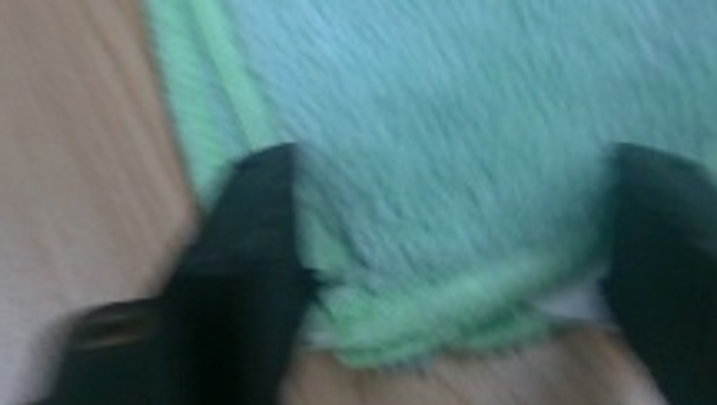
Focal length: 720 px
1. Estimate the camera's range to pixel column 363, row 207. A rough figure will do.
roughly 94 mm
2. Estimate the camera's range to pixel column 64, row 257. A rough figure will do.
roughly 125 mm
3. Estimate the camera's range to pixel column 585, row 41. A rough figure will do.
roughly 97 mm
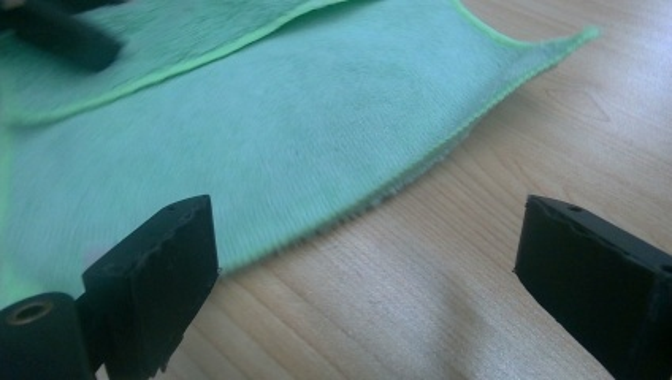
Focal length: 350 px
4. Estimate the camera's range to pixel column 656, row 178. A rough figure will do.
roughly 146 mm
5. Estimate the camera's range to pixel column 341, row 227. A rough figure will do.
roughly 137 mm
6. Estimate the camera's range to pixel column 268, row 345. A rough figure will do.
roughly 116 mm
